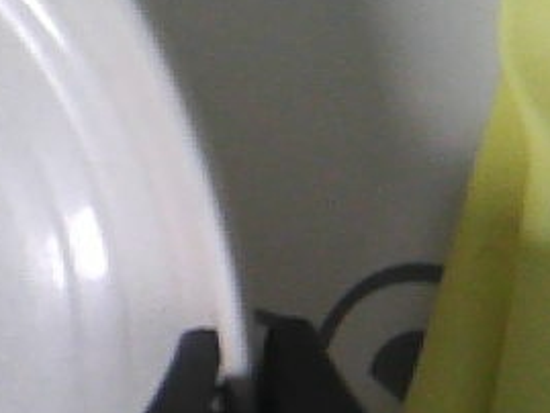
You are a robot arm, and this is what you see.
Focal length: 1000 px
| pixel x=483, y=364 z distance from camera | 0.145 meters |
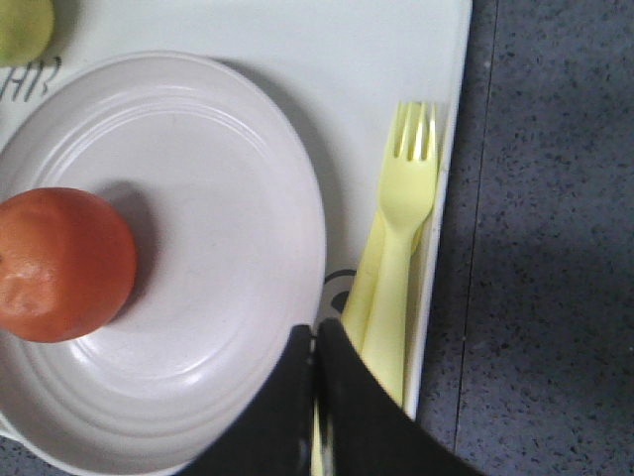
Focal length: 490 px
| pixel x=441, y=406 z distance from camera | 0.204 meters |
